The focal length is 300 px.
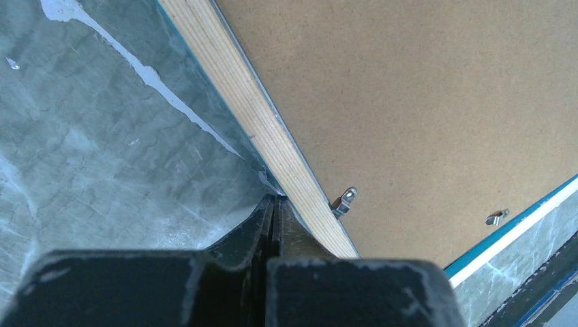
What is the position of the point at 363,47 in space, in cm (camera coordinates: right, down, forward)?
(3.5, -5.5, 13.7)

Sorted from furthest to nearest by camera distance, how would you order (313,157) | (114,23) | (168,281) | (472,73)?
(472,73), (313,157), (114,23), (168,281)

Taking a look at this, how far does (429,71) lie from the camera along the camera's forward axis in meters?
0.16

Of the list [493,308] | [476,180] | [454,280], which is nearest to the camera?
[476,180]

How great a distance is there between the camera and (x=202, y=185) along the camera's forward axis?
14.0 cm

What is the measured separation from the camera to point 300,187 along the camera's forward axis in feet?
0.44

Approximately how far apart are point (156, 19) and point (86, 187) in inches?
2.89

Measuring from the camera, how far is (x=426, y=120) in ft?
0.55

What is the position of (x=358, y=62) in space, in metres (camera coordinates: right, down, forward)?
(0.033, -0.049, 0.138)

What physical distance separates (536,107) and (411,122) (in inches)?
4.43

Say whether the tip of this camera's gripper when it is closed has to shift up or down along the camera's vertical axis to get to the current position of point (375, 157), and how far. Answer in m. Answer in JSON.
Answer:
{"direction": "up", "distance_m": 0.022}

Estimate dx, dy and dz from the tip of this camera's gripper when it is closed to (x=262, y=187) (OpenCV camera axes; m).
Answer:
(-0.007, -0.006, 0.003)

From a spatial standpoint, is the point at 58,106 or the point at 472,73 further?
the point at 472,73

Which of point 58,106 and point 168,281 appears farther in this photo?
point 58,106

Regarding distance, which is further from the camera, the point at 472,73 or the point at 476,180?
the point at 476,180

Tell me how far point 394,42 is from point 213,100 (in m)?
0.09

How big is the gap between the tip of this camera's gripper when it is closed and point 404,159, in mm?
80

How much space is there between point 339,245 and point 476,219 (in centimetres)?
13.3

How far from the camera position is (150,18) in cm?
10.8

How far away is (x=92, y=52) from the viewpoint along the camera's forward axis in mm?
105

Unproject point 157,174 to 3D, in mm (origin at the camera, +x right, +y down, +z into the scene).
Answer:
(-58, 4, 130)

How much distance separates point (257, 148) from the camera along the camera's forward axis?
0.12m

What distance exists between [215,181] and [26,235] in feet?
0.26

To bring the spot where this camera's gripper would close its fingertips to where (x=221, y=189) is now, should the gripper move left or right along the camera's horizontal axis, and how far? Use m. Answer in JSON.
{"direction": "left", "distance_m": 0.027}

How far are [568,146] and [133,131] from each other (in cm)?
31.3

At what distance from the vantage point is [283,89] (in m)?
0.13

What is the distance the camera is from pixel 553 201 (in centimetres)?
25.7
